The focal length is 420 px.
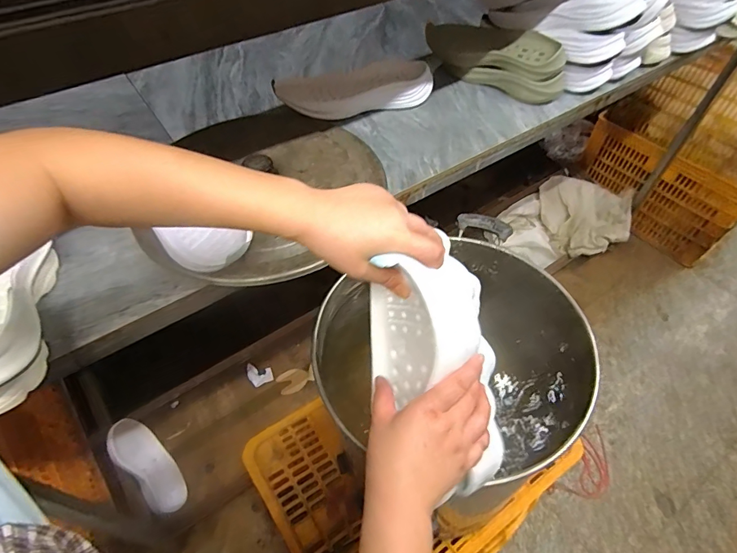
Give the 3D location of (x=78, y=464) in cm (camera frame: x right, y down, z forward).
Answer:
(-75.0, 48.7, 108.8)

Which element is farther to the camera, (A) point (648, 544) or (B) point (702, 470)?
(B) point (702, 470)

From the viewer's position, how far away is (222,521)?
1222 millimetres

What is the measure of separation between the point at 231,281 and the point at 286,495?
1.885 ft

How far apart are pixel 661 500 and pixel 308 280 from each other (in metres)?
1.32

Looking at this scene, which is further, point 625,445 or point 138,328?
point 625,445

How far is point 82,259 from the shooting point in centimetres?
58.8

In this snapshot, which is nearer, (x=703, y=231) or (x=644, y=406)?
(x=644, y=406)

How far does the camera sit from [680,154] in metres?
1.60

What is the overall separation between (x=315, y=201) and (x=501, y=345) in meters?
0.50

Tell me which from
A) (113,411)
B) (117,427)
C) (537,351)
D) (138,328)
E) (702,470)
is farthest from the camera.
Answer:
(113,411)

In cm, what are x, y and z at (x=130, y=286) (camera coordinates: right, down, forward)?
(-31.9, 1.3, 56.2)

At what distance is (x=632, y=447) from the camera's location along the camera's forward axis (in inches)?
52.75

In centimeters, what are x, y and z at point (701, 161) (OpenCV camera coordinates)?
(124.0, -43.0, 156.8)

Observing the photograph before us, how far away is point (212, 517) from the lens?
123.5 cm

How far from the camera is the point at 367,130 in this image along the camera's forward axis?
2.553 ft

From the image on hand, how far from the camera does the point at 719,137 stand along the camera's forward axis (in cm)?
148.7

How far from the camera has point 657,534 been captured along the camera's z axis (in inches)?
46.51

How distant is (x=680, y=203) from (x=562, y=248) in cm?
50.1

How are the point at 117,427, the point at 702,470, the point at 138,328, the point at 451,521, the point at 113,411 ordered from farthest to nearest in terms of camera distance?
the point at 113,411 > the point at 702,470 > the point at 117,427 > the point at 451,521 > the point at 138,328

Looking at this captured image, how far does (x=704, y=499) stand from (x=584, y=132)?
1.52 metres

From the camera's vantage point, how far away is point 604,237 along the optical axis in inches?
67.73

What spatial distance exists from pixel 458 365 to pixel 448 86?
0.70m
